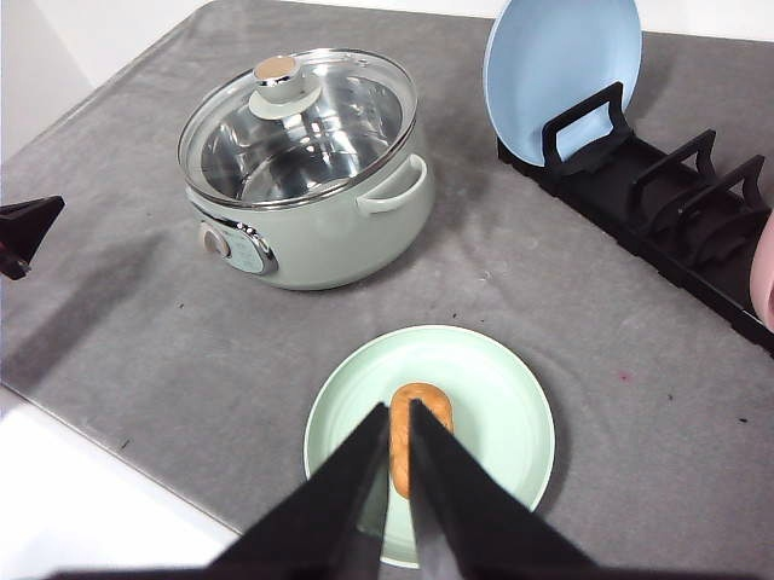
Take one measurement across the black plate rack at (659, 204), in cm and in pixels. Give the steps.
True size: about 13.0 cm
Opposite edges: (633, 252), (714, 141)
Size in pixels = sqrt((714 - 633)^2 + (252 - 141)^2) = 137 px
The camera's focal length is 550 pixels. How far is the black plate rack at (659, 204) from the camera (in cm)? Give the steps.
Distance = focal length * true size / size in pixels = 550 * 13.0 / 137 = 52.2 cm
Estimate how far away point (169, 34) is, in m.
1.032
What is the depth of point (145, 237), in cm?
68.3
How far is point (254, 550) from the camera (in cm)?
6.2
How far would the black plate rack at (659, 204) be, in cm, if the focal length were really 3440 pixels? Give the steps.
Distance = focal length * true size / size in pixels = 3440 * 13.0 / 137 = 326.4 cm
